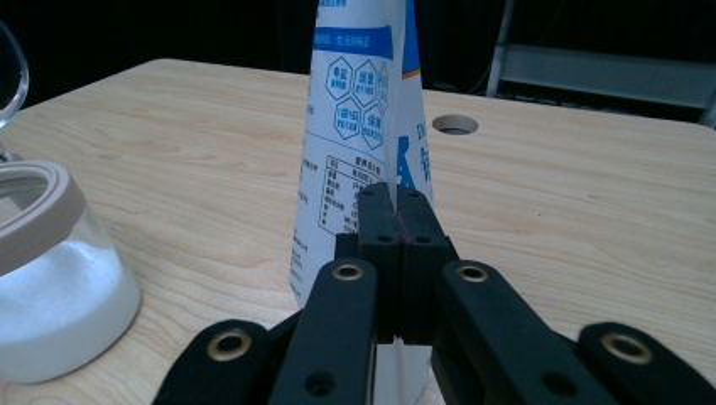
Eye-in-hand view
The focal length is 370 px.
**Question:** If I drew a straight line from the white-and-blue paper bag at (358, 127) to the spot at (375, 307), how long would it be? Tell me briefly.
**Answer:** It's about 6.9cm.

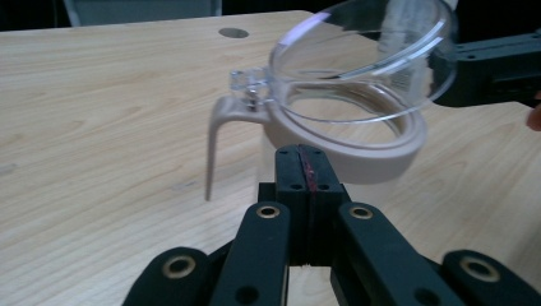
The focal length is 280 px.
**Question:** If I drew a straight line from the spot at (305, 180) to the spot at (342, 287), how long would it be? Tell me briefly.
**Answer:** It's about 3.2cm.

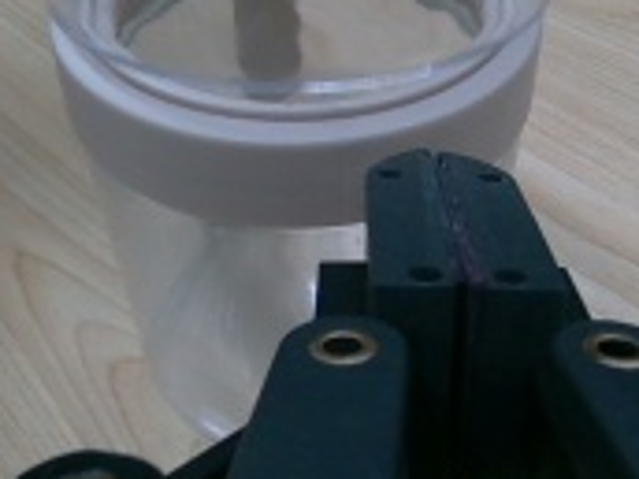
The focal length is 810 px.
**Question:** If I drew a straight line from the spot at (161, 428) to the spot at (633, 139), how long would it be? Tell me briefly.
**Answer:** It's about 16.2cm.

